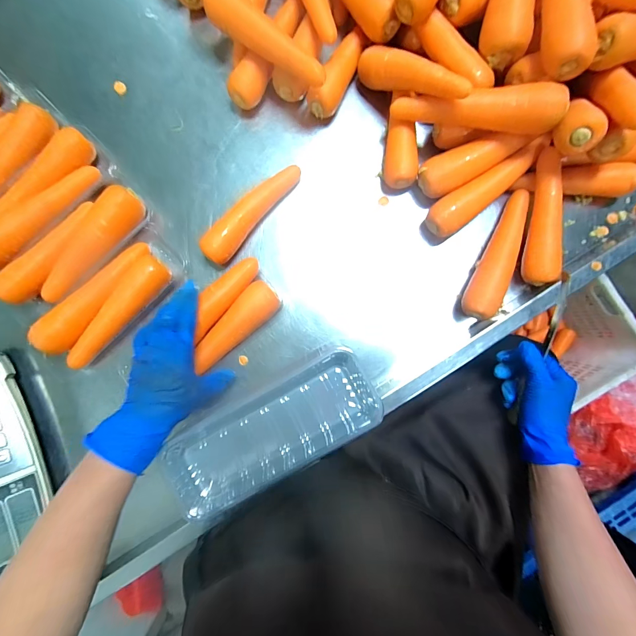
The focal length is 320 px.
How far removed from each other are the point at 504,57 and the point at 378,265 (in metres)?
0.286

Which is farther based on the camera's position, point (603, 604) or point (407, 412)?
point (407, 412)

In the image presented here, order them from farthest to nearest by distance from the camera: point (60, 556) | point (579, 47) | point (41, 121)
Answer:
point (41, 121), point (579, 47), point (60, 556)

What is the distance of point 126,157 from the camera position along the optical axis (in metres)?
0.472

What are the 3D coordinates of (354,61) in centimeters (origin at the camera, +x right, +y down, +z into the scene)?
(4.9, -35.0, 43.6)

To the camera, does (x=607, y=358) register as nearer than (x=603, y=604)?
No

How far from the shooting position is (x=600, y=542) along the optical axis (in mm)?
314

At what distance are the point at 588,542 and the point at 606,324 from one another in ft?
3.170

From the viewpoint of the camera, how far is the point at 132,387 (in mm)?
354

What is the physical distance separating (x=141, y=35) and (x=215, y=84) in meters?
0.126

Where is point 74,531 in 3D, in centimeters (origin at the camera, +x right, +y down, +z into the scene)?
(-20.7, 18.2, 27.2)

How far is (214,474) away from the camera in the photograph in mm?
362

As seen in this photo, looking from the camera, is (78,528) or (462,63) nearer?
(78,528)

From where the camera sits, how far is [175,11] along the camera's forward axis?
1.547 ft

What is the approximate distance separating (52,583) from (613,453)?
5.051 feet

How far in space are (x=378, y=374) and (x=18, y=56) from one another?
2.270 feet

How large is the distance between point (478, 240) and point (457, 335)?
0.141 metres

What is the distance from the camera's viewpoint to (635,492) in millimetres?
1078

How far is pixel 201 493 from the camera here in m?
0.351

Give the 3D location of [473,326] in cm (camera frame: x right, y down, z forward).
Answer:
(22.3, 1.3, 45.7)

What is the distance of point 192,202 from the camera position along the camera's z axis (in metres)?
0.467

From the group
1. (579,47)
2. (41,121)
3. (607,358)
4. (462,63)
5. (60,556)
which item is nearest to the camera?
(60,556)

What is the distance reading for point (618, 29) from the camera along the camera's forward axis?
33.1 cm
